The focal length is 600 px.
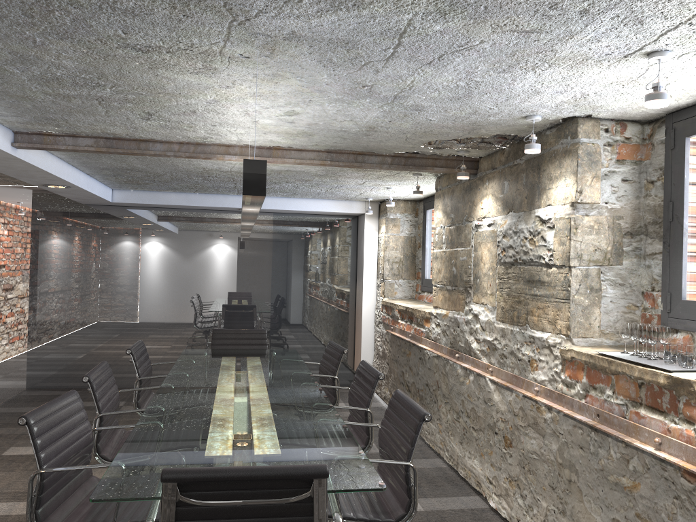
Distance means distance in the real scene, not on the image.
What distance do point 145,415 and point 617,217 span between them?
2389 mm

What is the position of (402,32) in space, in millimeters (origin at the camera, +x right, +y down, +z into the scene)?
(171, -715, 1889)

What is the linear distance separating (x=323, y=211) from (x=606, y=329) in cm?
417

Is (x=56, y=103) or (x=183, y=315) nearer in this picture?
(x=56, y=103)

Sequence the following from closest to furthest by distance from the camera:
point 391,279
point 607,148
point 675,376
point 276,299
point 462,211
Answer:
point 675,376 → point 607,148 → point 462,211 → point 391,279 → point 276,299

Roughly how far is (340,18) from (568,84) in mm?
1054

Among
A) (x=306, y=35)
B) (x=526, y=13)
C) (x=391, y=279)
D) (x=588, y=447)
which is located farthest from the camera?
(x=391, y=279)

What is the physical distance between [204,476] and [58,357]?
221 inches

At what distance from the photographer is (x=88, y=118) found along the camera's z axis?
10.3ft

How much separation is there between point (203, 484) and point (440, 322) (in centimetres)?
309

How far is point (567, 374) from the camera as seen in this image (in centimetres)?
280

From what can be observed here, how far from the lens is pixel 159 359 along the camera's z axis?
6.74 m

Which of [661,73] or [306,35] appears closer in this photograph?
[306,35]

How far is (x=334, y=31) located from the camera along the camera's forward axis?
1882 mm

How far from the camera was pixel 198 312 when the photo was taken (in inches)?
268

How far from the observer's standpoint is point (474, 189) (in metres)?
4.02

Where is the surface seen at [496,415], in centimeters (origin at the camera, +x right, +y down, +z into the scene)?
(89, 92, 360)

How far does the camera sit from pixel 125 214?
668 cm

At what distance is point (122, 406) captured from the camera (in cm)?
584

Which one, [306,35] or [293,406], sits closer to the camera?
[306,35]

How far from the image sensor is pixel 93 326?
21.7 feet

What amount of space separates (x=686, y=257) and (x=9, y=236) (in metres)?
5.80

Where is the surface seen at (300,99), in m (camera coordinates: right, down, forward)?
(-0.21, -0.71, 2.67)
